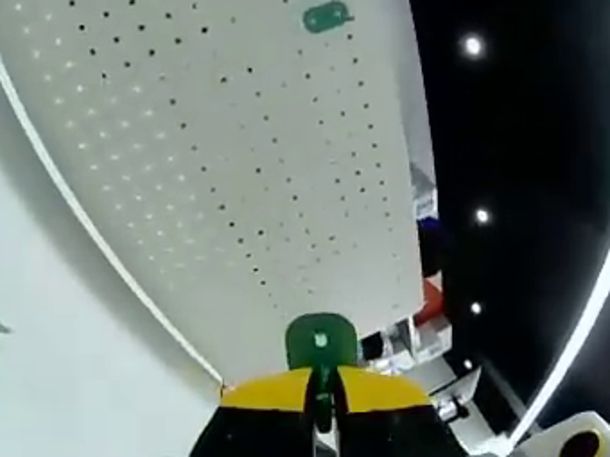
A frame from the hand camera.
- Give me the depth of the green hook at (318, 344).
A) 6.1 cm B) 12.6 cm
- B)
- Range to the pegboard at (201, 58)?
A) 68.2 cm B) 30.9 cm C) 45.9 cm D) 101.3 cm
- B)
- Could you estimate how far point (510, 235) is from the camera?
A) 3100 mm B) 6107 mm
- A)
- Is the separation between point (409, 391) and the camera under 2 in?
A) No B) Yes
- A)
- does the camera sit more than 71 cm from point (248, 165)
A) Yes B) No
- B)
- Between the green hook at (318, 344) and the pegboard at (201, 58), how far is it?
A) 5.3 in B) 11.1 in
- B)
